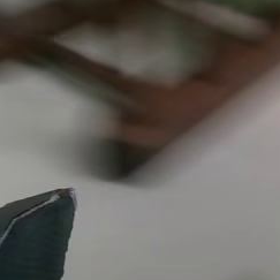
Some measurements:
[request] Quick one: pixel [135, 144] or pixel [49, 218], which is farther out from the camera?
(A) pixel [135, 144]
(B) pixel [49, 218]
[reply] (A)
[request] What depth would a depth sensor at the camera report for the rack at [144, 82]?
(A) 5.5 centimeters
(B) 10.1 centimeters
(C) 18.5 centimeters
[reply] (C)
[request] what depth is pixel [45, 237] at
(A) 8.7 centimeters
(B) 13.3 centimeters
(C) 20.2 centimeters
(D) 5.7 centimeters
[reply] (A)
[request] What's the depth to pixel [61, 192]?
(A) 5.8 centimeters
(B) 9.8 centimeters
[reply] (B)
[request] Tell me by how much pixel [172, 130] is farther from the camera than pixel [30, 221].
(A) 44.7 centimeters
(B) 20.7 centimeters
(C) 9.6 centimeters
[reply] (C)
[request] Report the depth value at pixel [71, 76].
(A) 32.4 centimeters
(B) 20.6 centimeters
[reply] (B)
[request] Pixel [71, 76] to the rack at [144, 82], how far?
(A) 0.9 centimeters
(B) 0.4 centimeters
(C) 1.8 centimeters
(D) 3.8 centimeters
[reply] (D)
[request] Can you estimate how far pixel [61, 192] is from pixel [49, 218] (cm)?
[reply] 1.1 centimeters
